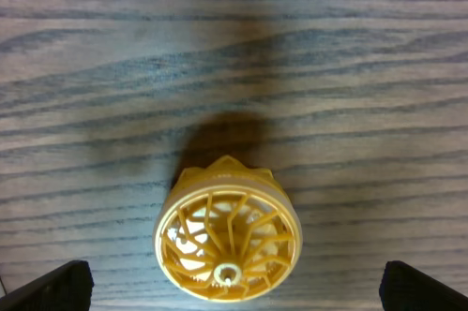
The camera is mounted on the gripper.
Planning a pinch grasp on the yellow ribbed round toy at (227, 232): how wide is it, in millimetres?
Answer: ~49mm
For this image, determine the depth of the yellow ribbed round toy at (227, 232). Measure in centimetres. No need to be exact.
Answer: ~10cm
